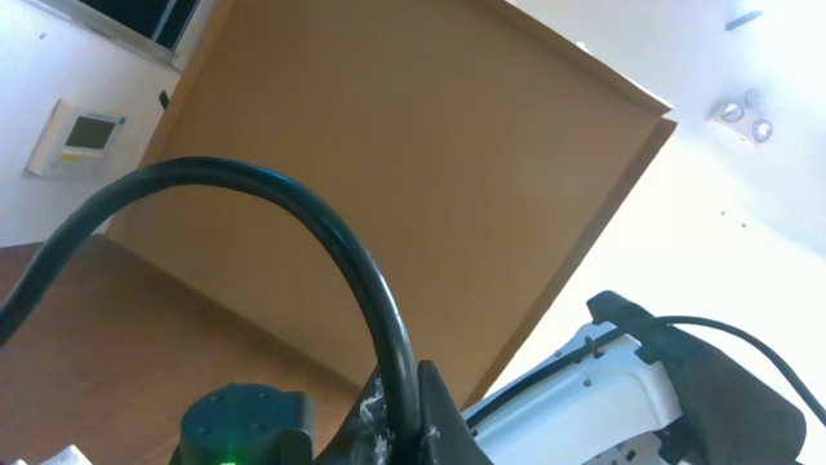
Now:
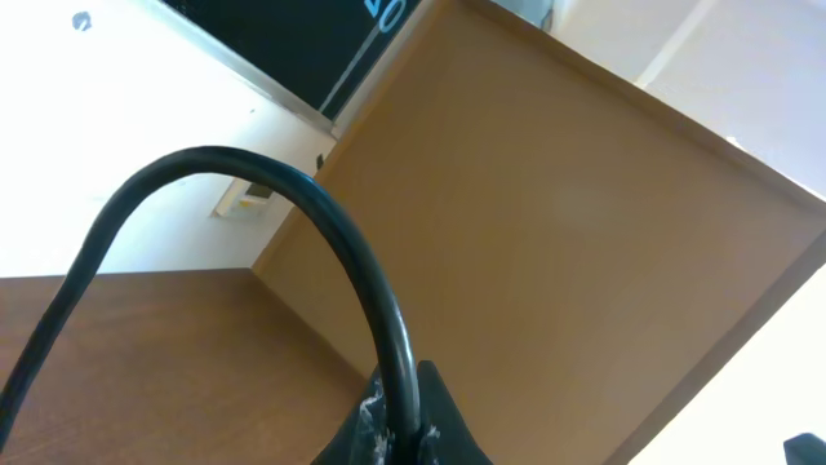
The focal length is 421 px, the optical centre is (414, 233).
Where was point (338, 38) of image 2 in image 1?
out of view
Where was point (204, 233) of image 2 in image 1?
[21, 198]
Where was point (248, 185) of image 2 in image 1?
[70, 134]
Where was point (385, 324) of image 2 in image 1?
on the gripper
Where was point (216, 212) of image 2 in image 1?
[29, 171]
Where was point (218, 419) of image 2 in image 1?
[76, 404]
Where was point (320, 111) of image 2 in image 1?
[154, 40]
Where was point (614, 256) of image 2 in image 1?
[488, 170]
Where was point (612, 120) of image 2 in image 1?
[475, 32]
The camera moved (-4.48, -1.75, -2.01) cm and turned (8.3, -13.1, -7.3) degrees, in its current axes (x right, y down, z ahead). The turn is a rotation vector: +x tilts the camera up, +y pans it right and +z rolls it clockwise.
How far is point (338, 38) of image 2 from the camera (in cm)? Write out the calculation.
Same point in image 1: out of view, so can't triangulate
Estimated depth ≈ 78.8 cm
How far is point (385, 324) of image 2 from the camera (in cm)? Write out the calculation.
Same point in image 1: it moves with the camera, so can't triangulate
Estimated depth ≈ 7.2 cm
